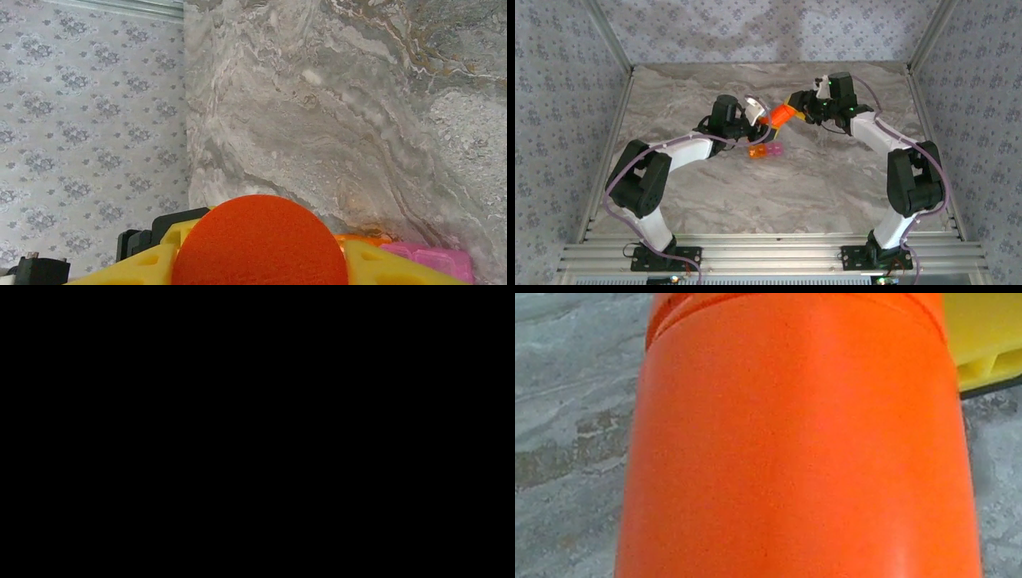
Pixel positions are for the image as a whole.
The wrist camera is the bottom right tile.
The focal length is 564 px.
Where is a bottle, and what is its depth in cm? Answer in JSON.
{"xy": [799, 567], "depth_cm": 6.0}
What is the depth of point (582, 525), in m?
0.274
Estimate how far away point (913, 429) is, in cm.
7.2
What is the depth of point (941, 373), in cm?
8.1
